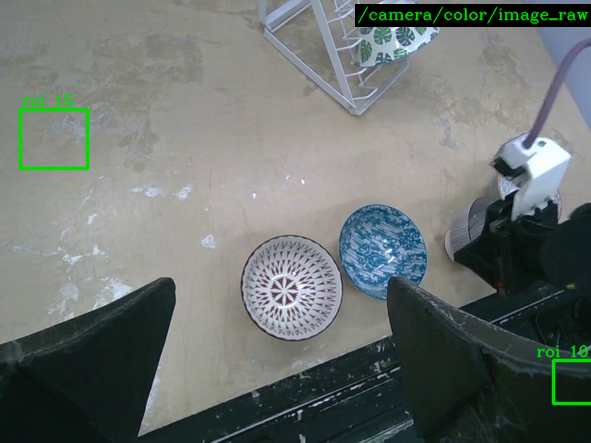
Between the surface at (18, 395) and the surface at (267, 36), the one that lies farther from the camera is the surface at (267, 36).
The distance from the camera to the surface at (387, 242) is 0.486 m.
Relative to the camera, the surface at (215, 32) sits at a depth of 0.527 m.
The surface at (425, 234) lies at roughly 0.526 m from the camera.
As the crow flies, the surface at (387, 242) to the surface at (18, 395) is 0.454 m.
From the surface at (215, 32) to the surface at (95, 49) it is 0.165 m.
